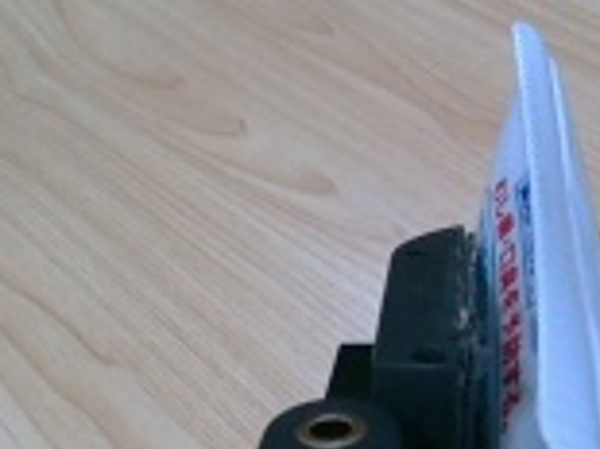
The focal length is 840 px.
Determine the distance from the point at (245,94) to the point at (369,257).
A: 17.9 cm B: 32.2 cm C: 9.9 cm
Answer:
C
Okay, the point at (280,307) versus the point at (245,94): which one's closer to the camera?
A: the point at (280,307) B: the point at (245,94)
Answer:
A
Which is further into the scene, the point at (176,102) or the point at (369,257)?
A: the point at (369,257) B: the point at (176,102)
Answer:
B
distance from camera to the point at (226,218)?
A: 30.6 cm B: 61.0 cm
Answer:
A
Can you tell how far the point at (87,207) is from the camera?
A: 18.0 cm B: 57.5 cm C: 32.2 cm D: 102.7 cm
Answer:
C
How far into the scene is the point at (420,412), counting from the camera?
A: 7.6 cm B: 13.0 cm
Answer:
A
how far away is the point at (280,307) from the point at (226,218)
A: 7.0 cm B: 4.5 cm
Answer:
B
